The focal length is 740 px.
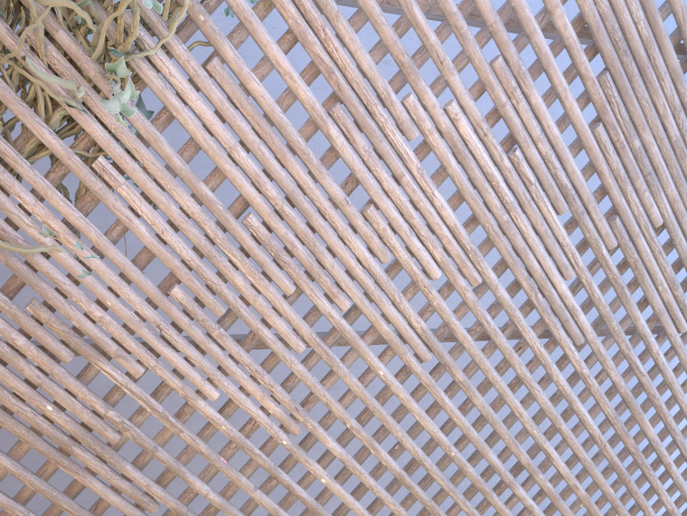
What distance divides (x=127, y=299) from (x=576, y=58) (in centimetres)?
128

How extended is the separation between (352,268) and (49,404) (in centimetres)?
80

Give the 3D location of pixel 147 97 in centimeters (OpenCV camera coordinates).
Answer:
(-70, -53, 308)

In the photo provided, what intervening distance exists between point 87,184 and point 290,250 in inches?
18.3

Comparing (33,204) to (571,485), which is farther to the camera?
(571,485)

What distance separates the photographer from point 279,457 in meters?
3.33

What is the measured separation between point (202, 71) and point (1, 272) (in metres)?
1.58

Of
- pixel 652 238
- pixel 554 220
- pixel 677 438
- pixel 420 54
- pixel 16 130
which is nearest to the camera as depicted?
pixel 420 54

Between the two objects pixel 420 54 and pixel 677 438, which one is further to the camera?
pixel 677 438

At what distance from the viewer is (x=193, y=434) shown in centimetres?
184

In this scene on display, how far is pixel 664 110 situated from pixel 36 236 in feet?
5.52

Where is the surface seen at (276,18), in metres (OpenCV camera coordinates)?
(-0.24, -0.81, 3.20)

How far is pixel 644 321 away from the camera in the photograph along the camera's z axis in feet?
7.81

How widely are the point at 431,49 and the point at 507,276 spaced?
1.75 metres

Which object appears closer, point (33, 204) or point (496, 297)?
point (33, 204)

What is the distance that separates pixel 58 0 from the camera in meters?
1.55

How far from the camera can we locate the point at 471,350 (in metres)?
2.13

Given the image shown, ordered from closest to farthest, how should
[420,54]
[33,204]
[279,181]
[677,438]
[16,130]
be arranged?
1. [33,204]
2. [279,181]
3. [420,54]
4. [677,438]
5. [16,130]

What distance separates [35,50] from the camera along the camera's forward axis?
1680mm

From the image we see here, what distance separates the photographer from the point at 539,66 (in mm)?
2191

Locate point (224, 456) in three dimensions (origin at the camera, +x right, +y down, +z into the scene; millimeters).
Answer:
(-317, 502, 1929)

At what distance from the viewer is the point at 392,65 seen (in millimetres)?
3341

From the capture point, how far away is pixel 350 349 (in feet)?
6.77
